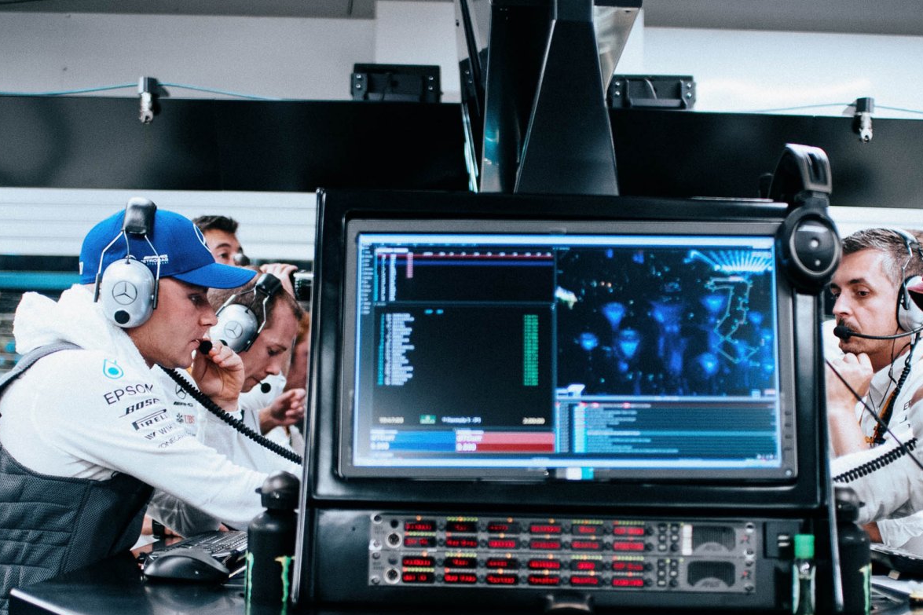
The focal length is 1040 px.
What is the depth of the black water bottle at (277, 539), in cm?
111.3
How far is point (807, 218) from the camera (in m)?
1.145
